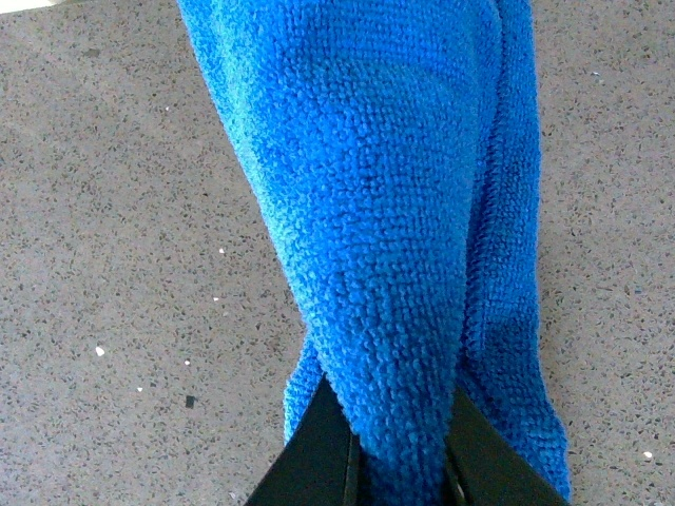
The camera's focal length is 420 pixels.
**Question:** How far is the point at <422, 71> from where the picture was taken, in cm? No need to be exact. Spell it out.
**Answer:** Nine centimetres

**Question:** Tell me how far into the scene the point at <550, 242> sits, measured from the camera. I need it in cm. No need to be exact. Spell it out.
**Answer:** Twenty-four centimetres

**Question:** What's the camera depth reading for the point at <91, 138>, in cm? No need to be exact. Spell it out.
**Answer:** Twenty-nine centimetres

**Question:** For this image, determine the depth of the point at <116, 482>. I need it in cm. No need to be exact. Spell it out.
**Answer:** Twenty-six centimetres

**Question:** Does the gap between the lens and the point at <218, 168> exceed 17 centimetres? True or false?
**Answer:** True

